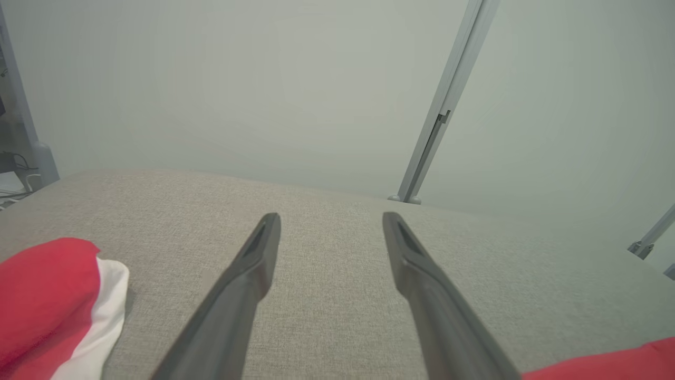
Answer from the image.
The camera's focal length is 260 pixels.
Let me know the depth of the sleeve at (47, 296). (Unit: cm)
15.1 cm.

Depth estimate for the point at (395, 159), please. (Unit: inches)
29.0 in.

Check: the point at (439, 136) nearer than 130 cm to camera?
Yes.

